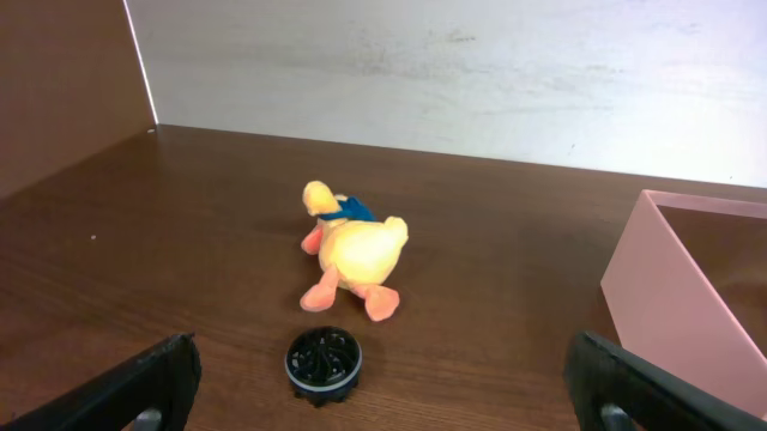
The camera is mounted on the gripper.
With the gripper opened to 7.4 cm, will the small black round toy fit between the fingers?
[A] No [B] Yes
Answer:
[B]
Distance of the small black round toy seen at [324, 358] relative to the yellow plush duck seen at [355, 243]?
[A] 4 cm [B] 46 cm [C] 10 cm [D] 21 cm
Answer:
[C]
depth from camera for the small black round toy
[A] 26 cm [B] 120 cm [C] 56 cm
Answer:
[A]
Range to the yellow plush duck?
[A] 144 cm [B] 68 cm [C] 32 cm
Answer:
[C]
